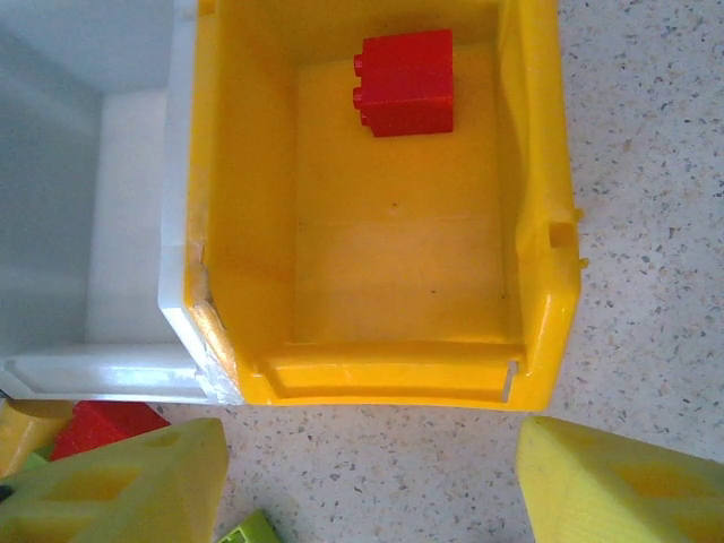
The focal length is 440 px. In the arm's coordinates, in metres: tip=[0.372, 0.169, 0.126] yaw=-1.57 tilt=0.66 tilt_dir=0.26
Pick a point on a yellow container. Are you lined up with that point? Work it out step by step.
Yellow container: pixel (396, 379)
Going straight down, the gripper lands at: (410, 401)
Gap right in the picture ≈ -0.004 m
Gap up in the picture ≈ 0.008 m
Picture right, in the arm's axes = (cos(yaw), sin(yaw)) = (cos(-1.57), sin(-1.57)) = (0.001, -1.000)
Picture up, in the arm's axes = (-sin(yaw), cos(yaw)) = (1.000, 0.001)
Move = gap right × picture right + gap up × picture up = -0.004 × (0.001, -1.000) + 0.008 × (1.000, 0.001) = (0.008, 0.004) m
New position = tip + move = (0.372, 0.169) + (0.008, 0.004) = (0.380, 0.173) m
Length of the move = √(0.008² + 0.004²) = 0.009 m
Lined up (within 0.02 m)? 0.009 < 0.02, so yes
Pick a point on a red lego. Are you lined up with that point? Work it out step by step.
Red lego: pixel (103, 424)
Going straight down, the gripper lands at: (410, 401)
Gap right in the picture ≈ -0.139 m
Gap up in the picture ≈ -0.013 m
Picture right, in the arm's axes = (cos(yaw), sin(yaw)) = (cos(-1.57), sin(-1.57)) = (0.001, -1.000)
Picture up, in the arm's axes = (-sin(yaw), cos(yaw)) = (1.000, 0.001)
Move = gap right × picture right + gap up × picture up = -0.139 × (0.001, -1.000) + (-0.013) × (1.000, 0.001) = (-0.013, 0.139) m
New position = tip + move = (0.372, 0.169) + (-0.013, 0.139) = (0.359, 0.308) m
Length of the move = √((-0.013)² + 0.139²) = 0.140 m
Lined up (within 0.02 m)? 0.140 ≥ 0.02, so no
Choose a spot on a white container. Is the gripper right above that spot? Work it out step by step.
White container: pixel (126, 226)
Going straight down, the gripper lands at: (410, 401)
Gap right in the picture ≈ -0.156 m
Gap up in the picture ≈ 0.088 m
Picture right, in the arm's axes = (cos(yaw), sin(yaw)) = (cos(-1.57), sin(-1.57)) = (0.001, -1.000)
Picture up, in the arm's axes = (-sin(yaw), cos(yaw)) = (1.000, 0.001)
Move = gap right × picture right + gap up × picture up = -0.156 × (0.001, -1.000) + 0.088 × (1.000, 0.001) = (0.088, 0.156) m
New position = tip + move = (0.372, 0.169) + (0.088, 0.156) = (0.460, 0.325) m
Length of the move = √(0.088² + 0.156²) = 0.179 m
Lined up (within 0.02 m)? 0.179 ≥ 0.02, so no
